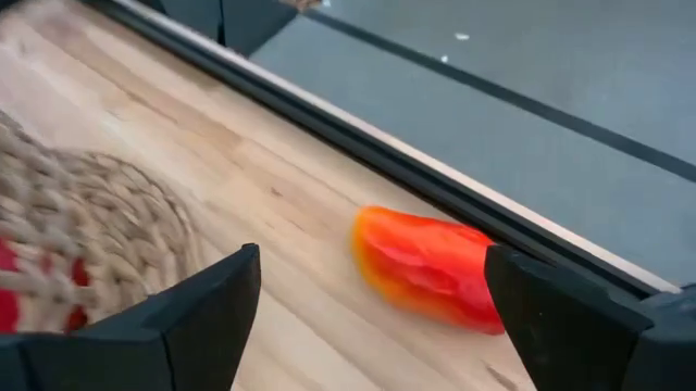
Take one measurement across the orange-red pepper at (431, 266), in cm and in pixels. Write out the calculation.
Physical size ≈ 6.2 cm
Endpoints: (419, 313), (444, 220)
Size in the image = sqrt((444 - 419)^2 + (313 - 220)^2) = 96 px
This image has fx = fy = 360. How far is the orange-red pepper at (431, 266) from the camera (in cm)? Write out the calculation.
Distance = focal length * physical size / size in the image = 360 * 6.2 / 96 = 23.2 cm
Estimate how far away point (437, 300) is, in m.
0.22
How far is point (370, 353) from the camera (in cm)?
24.2
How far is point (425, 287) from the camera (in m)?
0.22
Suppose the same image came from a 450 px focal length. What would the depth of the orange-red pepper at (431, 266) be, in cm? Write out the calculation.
Distance = focal length * physical size / size in the image = 450 * 6.2 / 96 = 29.1 cm
